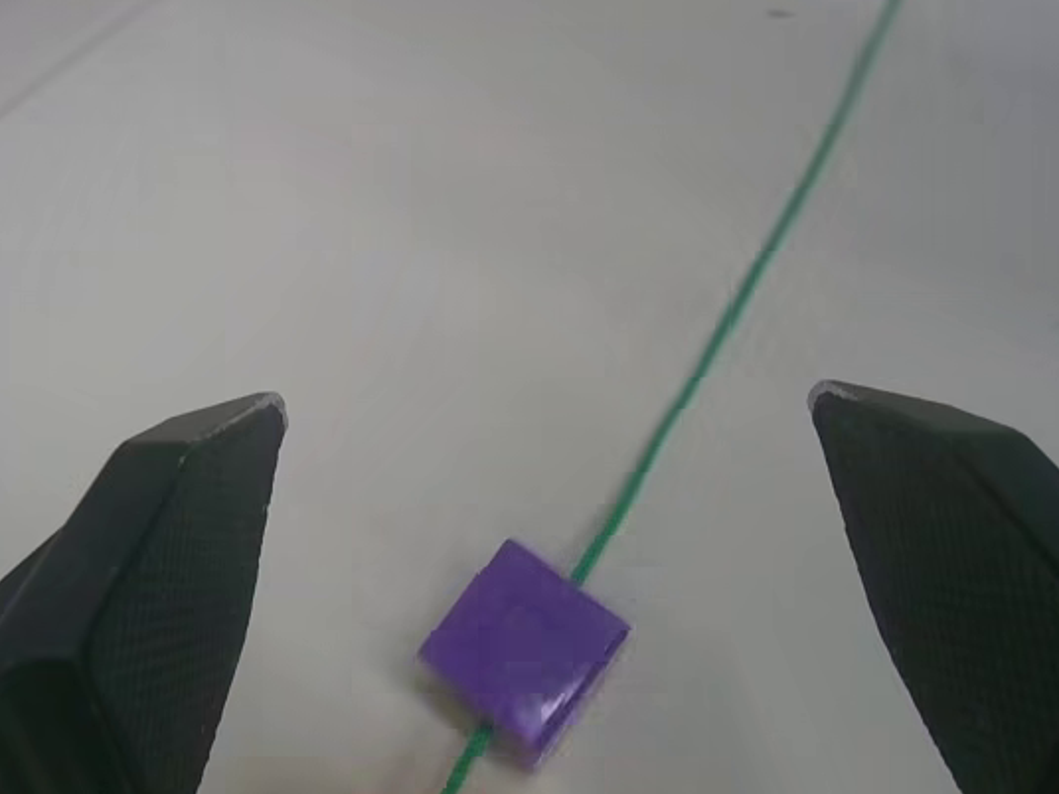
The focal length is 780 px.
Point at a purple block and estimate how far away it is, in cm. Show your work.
Pixel: (524, 642)
Edges: (457, 603), (584, 700)
Size in pixels = sqrt((584 - 457)^2 + (700 - 603)^2) = 160 px
Actual size: about 2.6 cm
Distance from the camera = focal length * actual size / size in pixels = 780 * 2.6 / 160 = 12.7 cm
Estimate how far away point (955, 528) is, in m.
0.072
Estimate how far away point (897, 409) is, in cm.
8.2
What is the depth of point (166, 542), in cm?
6.6
